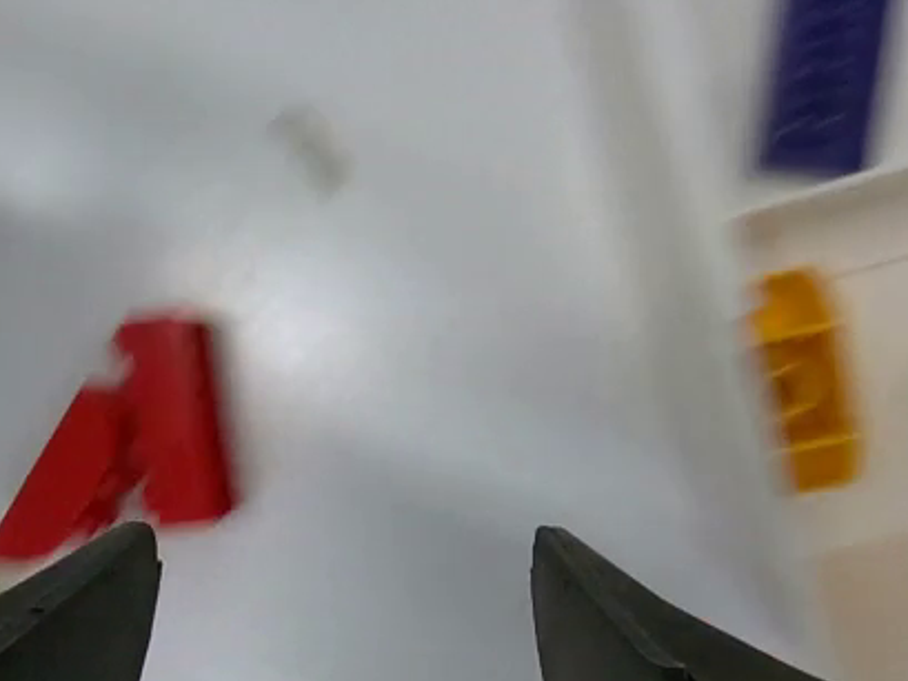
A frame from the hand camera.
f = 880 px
**Question:** If the photo were rotated 90 degrees clockwise, which would be further right: the purple brick located at [826, 56] or the red bricks located at [129, 451]?
**Answer:** the purple brick

**Question:** If the image were rotated 90 degrees counterclockwise, would the purple brick located at [826, 56] be above or below the red bricks located at [129, 451]?
**Answer:** above

**Question:** Suppose the picture is drawn on a screen starting at its top row. Which shows up first, the purple brick located at [826, 56] or the red bricks located at [129, 451]?
**Answer:** the purple brick

**Question:** Name the side of the purple brick located at [826, 56] where the red bricks located at [129, 451] is, right or left.
**Answer:** left

